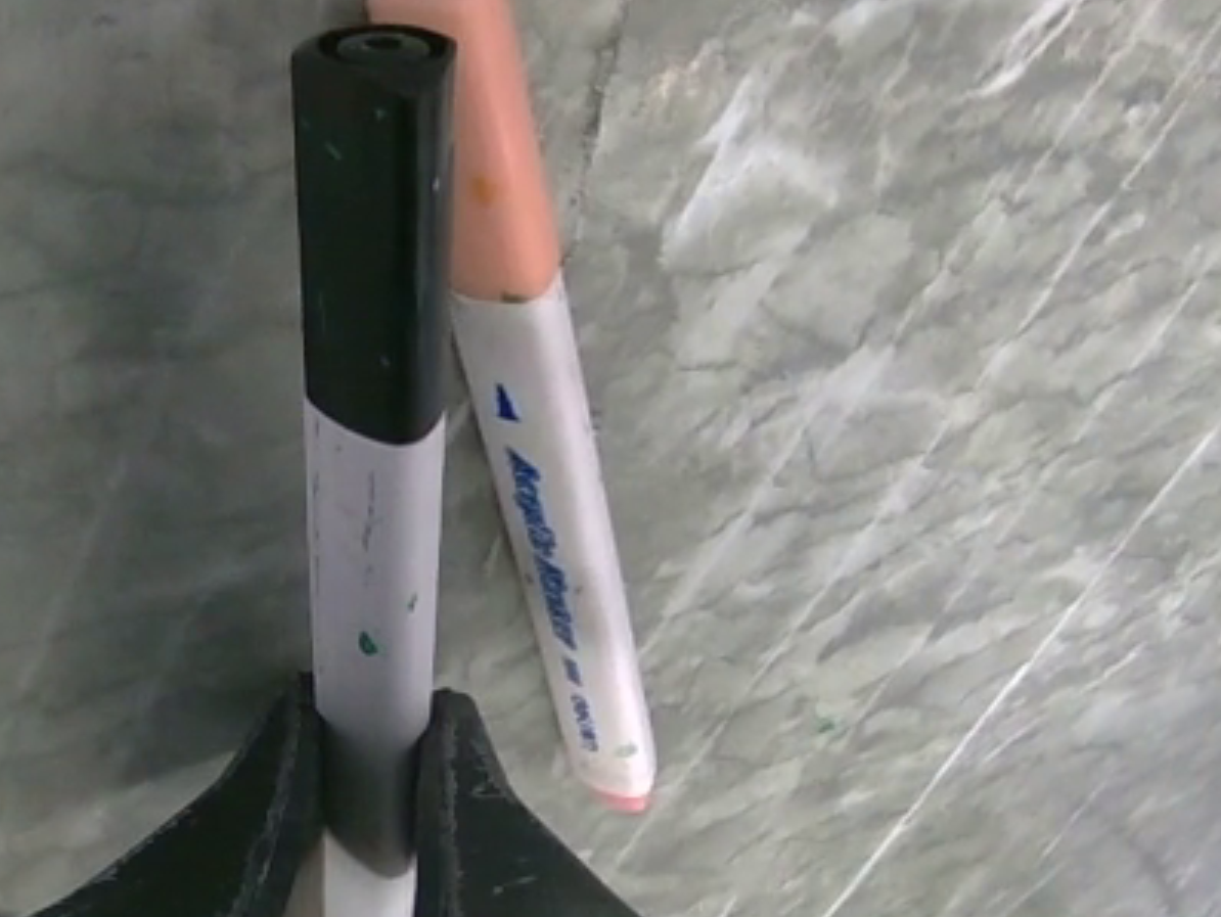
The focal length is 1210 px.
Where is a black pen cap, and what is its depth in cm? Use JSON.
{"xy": [369, 87], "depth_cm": 8.3}
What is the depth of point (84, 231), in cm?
10.7
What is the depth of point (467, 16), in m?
0.102
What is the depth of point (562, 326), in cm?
12.6
